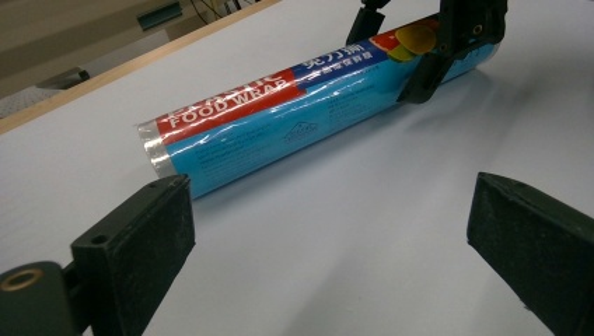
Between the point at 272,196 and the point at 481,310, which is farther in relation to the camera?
the point at 272,196

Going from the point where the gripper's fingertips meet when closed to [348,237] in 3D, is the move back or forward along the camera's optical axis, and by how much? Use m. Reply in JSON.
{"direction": "forward", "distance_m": 0.070}

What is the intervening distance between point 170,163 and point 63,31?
1.252m

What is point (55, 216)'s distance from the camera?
22.4cm

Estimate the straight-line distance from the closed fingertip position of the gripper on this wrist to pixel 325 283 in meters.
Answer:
0.076

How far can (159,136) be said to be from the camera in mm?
191

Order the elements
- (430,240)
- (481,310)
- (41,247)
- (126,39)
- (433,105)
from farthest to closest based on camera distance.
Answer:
(126,39) → (433,105) → (41,247) → (430,240) → (481,310)

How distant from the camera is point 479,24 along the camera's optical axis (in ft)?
0.618

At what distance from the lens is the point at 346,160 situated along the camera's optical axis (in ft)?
0.751

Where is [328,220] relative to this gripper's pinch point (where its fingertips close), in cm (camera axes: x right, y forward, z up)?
(1.0, 8.0, -2.6)

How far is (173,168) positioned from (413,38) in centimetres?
20.1

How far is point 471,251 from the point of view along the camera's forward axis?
0.168 m

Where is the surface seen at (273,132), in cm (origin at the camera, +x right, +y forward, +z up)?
(-1.6, 20.8, 2.5)

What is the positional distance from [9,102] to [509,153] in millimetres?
1861

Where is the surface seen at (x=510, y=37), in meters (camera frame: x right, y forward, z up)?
(0.235, 0.333, 0.145)

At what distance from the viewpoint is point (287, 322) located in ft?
0.504

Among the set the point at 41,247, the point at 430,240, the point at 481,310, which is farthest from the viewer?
the point at 41,247

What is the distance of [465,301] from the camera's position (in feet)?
0.493

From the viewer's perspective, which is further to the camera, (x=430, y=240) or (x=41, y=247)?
(x=41, y=247)

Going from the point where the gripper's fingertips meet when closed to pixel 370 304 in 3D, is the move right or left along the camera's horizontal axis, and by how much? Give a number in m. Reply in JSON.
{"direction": "right", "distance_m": 0.028}

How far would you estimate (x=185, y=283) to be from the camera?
0.575ft

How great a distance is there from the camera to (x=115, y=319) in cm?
6.0

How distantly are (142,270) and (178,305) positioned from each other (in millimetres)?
115

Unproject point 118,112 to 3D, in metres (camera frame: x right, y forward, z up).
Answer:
(-0.188, 0.318, 0.058)

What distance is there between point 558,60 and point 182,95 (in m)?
0.375

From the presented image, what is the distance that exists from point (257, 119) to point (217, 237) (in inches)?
3.18

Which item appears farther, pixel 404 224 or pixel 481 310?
pixel 404 224
